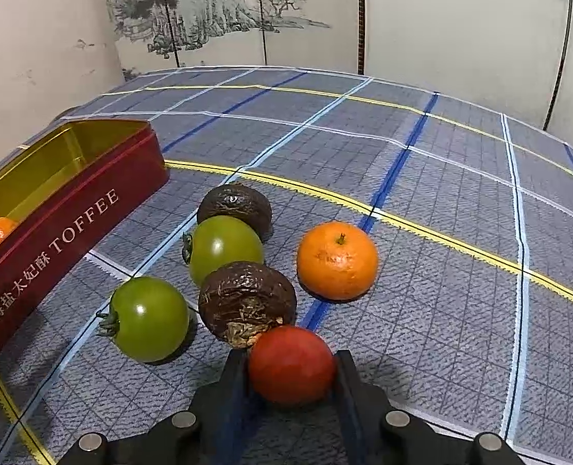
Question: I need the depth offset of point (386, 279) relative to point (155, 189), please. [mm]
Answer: -76 millimetres

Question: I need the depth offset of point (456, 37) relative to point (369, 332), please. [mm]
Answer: 426 millimetres

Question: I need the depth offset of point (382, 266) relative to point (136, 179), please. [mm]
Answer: -51 millimetres

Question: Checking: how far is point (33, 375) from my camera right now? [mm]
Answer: 119 millimetres

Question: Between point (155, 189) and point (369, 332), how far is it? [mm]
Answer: 187 millimetres

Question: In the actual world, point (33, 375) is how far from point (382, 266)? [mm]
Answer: 203 millimetres

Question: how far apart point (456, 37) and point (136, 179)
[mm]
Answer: 744 millimetres

